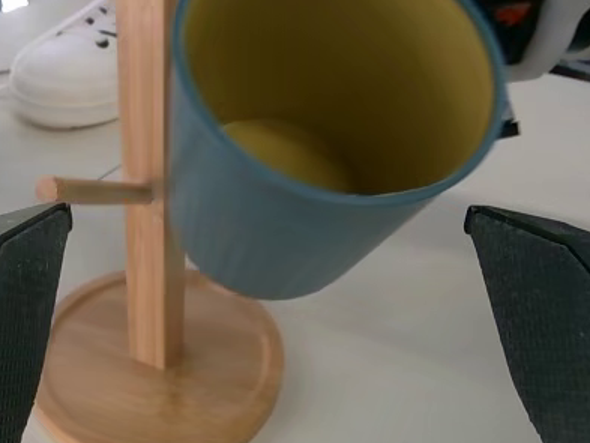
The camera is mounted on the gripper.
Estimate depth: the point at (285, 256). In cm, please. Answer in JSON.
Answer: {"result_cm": 15}
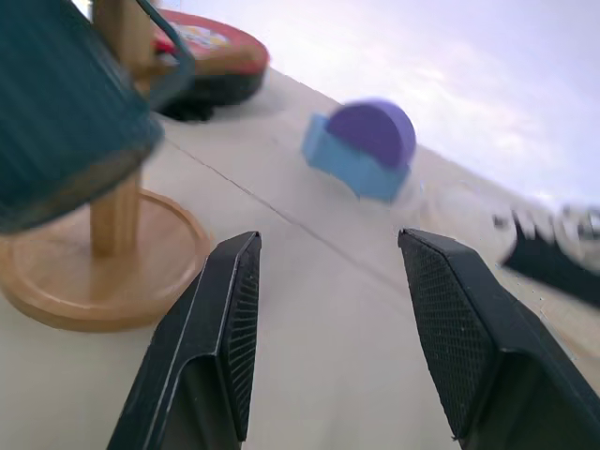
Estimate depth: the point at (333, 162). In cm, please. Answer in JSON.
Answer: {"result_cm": 41}
